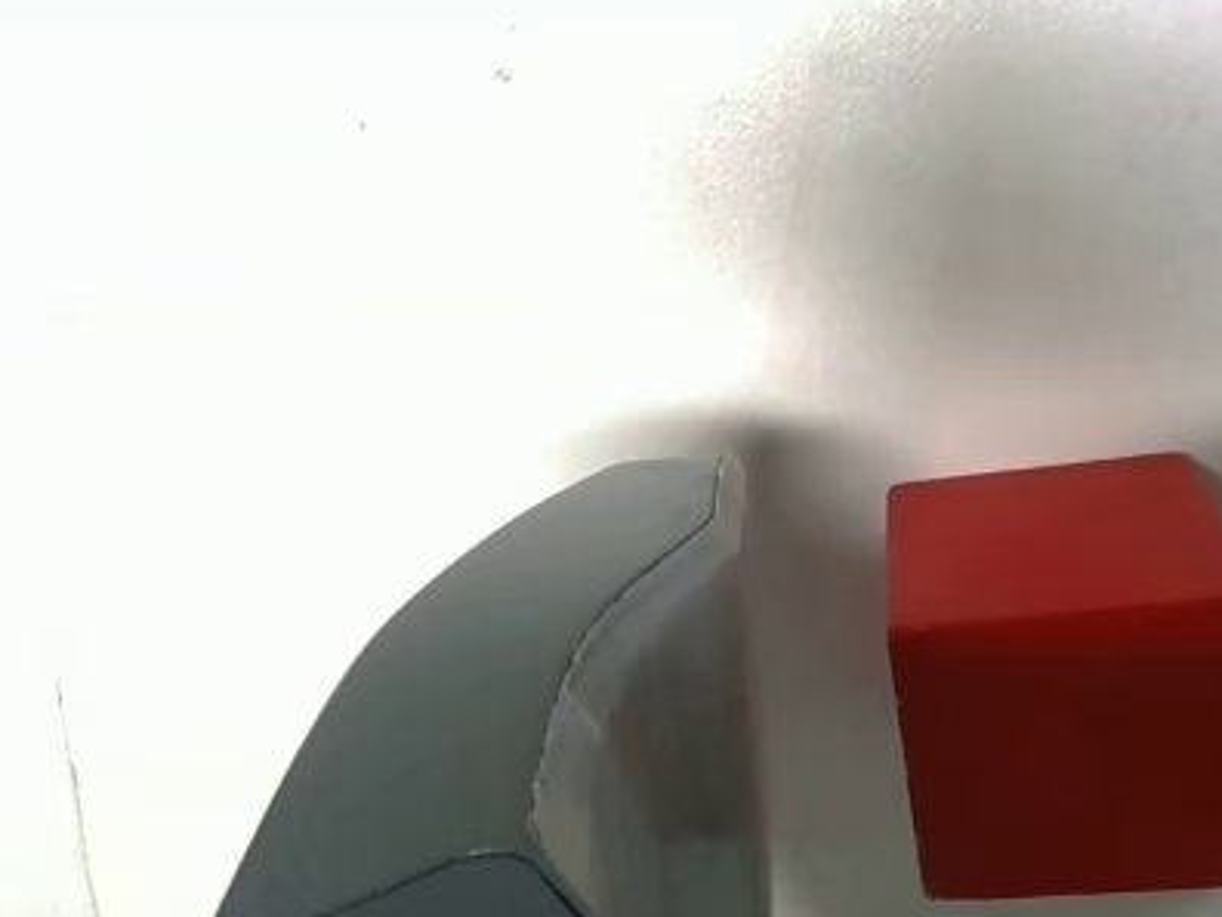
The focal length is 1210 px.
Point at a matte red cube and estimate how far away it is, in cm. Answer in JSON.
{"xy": [1078, 606], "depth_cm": 12.3}
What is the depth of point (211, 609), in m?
0.19
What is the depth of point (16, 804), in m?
0.21
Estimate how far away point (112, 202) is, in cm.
16.1
